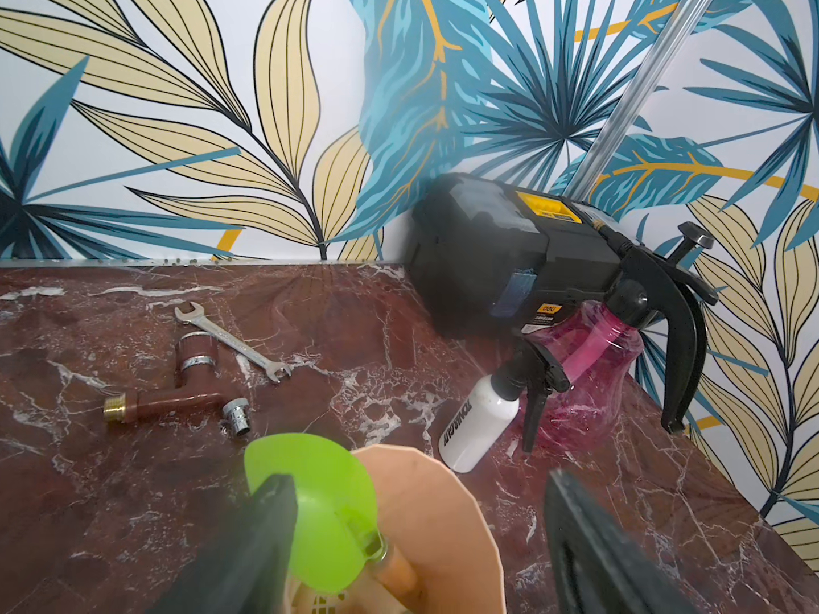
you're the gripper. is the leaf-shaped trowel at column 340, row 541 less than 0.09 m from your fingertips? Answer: No
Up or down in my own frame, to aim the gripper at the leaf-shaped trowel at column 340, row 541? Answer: Down
